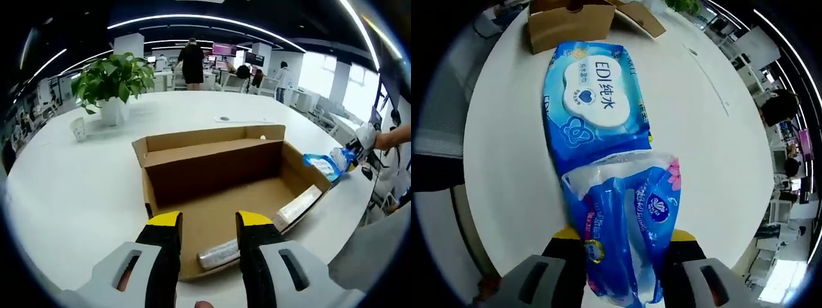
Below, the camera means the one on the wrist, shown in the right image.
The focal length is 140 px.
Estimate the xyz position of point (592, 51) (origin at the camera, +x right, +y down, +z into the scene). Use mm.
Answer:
(-43, -162, 140)

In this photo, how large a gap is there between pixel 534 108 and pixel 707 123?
0.313 meters

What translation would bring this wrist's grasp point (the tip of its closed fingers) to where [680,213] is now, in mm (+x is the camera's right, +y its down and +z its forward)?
(76, 18, 57)

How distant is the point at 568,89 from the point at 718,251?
0.413m

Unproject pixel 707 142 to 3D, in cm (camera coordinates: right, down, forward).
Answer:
(16.5, -4.4, 22.6)

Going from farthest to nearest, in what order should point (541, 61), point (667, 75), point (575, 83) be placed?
point (667, 75) → point (541, 61) → point (575, 83)

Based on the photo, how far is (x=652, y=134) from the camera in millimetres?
187

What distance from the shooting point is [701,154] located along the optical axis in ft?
0.705

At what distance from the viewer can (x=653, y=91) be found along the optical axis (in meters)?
0.204

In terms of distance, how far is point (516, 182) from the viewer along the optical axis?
0.410 ft

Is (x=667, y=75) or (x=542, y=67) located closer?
(x=542, y=67)

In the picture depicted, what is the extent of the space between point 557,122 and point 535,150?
4.7 centimetres

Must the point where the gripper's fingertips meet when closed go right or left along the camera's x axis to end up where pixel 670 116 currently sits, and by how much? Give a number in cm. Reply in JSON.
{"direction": "right", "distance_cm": 6.8}

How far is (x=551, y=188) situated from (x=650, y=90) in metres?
0.210

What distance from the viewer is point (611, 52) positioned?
0.149 m

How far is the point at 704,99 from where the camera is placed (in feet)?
0.823

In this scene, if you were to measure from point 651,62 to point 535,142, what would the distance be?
0.262 meters

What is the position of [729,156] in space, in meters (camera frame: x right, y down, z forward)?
(0.255, -0.020, 0.251)

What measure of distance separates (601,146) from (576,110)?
0.156ft

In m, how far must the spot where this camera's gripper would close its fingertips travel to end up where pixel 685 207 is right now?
0.107

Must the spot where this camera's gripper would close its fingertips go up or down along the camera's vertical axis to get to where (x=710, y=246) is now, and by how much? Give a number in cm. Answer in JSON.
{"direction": "down", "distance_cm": 11.2}

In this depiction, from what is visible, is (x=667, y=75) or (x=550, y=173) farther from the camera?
(x=667, y=75)

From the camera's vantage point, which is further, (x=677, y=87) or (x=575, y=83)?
(x=677, y=87)

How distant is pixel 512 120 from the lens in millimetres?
131

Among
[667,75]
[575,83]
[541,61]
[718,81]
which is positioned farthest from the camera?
[718,81]

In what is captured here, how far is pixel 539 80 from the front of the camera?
14.9 centimetres

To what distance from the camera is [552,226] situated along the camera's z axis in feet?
0.431
